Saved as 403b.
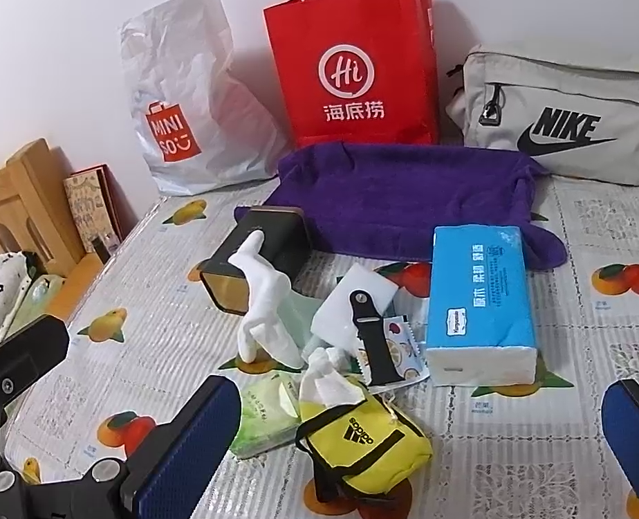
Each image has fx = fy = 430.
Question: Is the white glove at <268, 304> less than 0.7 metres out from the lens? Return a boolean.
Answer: true

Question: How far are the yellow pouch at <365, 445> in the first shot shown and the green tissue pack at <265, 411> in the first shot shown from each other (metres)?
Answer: That's roughly 0.087 metres.

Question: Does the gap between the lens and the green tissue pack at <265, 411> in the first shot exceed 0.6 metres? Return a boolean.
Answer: false

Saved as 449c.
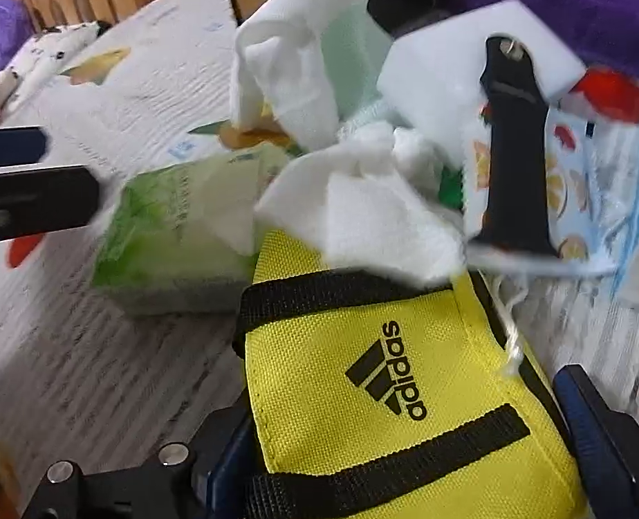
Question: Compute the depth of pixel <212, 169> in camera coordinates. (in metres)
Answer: The camera is 0.146 metres from pixel <212, 169>.

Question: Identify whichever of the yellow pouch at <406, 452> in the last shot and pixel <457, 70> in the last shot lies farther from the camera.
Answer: Pixel <457, 70> in the last shot.

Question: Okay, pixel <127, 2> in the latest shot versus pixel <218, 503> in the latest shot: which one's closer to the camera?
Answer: Pixel <218, 503> in the latest shot is closest.

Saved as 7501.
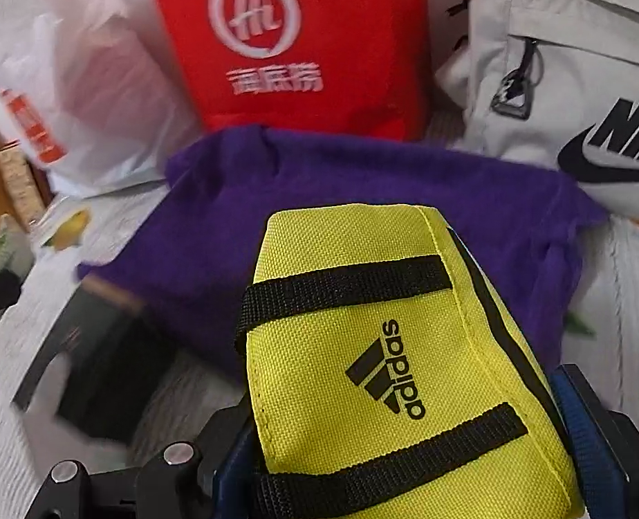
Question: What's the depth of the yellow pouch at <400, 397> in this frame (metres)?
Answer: I'd say 0.091 metres.

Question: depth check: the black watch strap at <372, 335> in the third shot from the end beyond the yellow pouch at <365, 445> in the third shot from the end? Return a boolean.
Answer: true

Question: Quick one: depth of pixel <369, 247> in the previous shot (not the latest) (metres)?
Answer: Close to 0.098 metres.

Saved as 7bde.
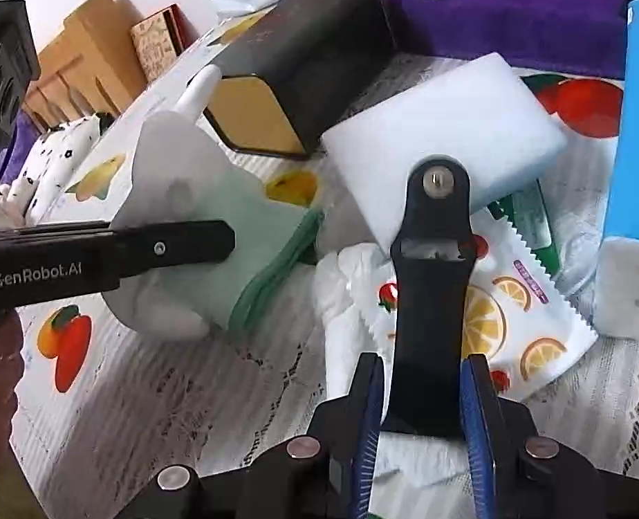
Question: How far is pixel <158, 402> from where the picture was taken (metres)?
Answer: The depth is 0.186 metres.

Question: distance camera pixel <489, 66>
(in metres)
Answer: 0.153 metres or so.

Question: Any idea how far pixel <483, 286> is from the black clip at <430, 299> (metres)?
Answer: About 0.020 metres apart.

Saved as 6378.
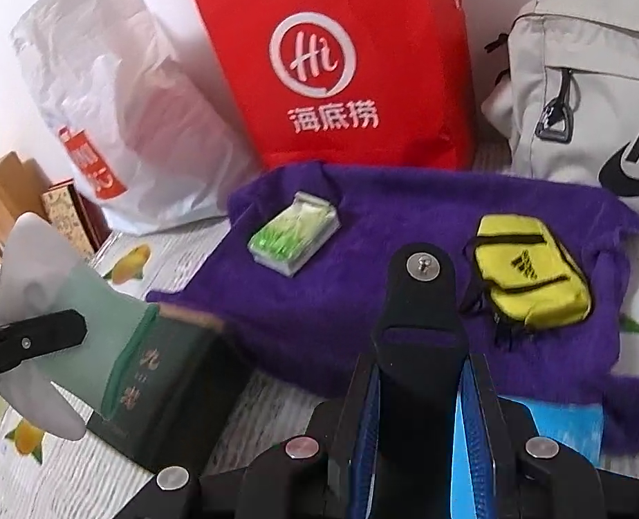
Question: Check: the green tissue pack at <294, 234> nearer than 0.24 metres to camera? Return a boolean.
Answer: false

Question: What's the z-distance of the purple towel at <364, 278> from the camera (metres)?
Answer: 0.350 metres from the camera.

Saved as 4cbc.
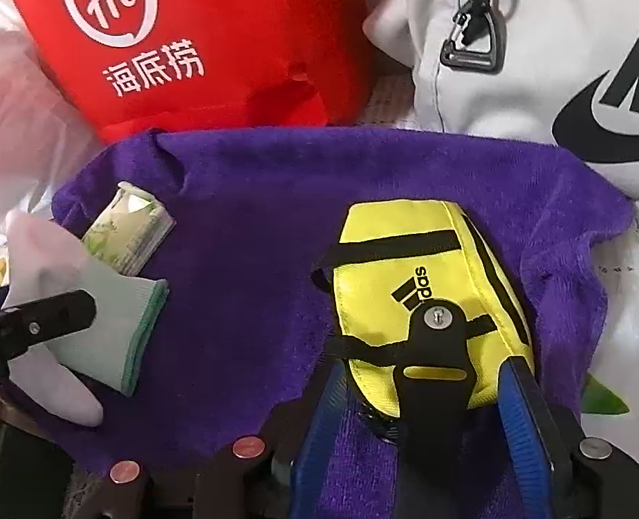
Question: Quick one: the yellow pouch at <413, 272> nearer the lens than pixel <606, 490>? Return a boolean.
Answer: false

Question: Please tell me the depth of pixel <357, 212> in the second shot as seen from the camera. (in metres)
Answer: It's roughly 0.105 metres from the lens.

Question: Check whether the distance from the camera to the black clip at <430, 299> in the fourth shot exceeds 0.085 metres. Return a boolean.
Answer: true

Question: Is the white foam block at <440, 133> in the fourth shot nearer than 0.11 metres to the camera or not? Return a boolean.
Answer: false

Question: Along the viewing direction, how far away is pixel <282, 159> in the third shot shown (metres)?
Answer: I'd say 0.403 metres.

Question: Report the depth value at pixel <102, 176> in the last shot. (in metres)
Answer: The camera is 0.305 metres from pixel <102, 176> in the last shot.

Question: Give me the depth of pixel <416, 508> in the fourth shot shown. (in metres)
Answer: I'd estimate 0.116 metres.

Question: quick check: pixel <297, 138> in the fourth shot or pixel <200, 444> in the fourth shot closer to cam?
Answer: Looks like pixel <200, 444> in the fourth shot.

